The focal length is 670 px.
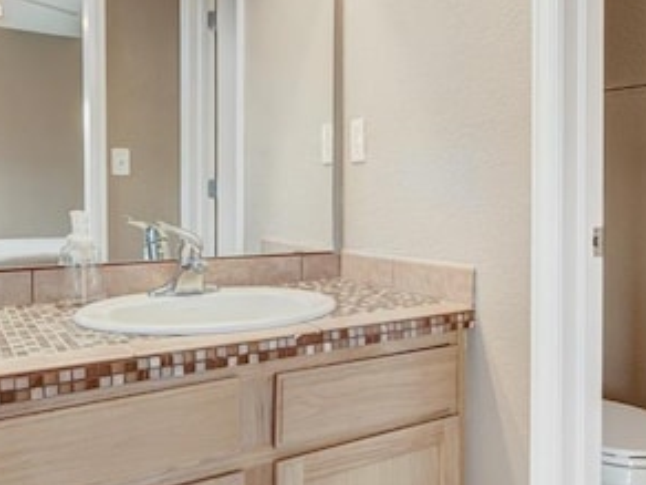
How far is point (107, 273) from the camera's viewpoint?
1610 millimetres

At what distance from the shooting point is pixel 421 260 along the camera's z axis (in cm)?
152

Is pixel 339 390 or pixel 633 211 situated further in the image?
pixel 633 211

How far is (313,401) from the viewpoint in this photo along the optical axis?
1231 millimetres

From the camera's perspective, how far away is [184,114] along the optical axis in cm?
171

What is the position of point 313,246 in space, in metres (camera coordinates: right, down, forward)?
(-0.01, 0.01, 1.80)

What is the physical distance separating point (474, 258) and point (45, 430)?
0.79 metres

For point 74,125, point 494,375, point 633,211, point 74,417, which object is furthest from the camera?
point 633,211

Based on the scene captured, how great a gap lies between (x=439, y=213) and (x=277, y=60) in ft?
2.15

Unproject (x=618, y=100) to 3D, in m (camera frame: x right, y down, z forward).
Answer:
(0.98, -0.47, 2.05)

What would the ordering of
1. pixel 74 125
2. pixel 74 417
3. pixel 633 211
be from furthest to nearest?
pixel 633 211 > pixel 74 125 > pixel 74 417

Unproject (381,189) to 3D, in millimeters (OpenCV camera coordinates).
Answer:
(152, -133, 1658)

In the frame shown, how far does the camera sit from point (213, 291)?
1.59 m

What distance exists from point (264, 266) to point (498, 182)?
0.70m

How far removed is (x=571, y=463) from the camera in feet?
3.91

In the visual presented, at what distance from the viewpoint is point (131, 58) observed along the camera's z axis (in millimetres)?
1638

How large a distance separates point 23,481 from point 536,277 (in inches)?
33.1

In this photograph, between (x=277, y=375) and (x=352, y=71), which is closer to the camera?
(x=277, y=375)

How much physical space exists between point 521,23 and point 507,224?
391 mm

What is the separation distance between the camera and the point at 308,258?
1.80 metres

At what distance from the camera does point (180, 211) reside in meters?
1.70

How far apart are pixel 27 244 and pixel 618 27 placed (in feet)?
5.83

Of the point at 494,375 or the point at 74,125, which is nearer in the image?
the point at 494,375
